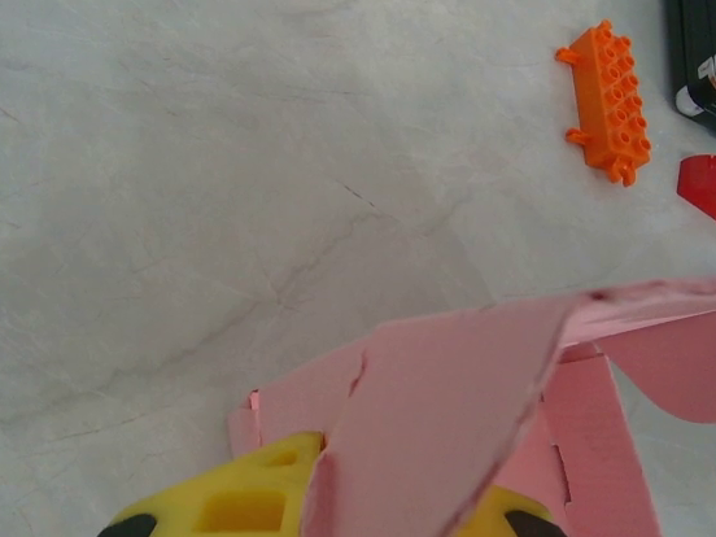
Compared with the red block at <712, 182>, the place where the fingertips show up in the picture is lower.
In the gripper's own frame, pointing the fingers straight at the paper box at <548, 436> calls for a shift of 9.8 cm right and 9.2 cm down.
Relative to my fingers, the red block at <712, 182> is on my right.
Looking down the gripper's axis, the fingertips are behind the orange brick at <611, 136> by 23.8 cm.
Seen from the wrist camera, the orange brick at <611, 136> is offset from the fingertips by 17.3 cm right.
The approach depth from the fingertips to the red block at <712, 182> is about 25.0 cm.
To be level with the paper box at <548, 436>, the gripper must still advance 10.0 cm.
